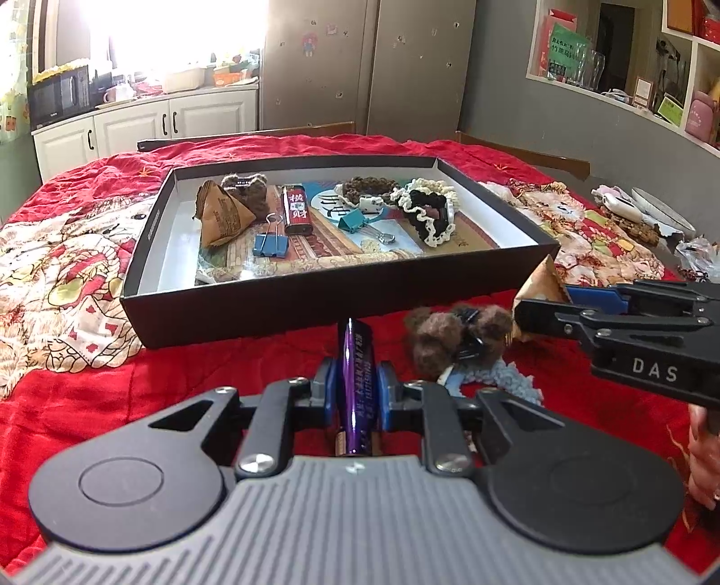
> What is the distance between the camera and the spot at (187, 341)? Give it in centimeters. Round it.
About 18 centimeters.
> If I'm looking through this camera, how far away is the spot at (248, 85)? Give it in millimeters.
About 1376 millimeters.
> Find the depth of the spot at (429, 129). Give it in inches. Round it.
About 56 inches.
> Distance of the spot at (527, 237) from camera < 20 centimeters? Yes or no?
No.
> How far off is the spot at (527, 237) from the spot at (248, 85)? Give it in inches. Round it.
About 63 inches.
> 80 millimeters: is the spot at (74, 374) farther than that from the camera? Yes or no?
Yes.
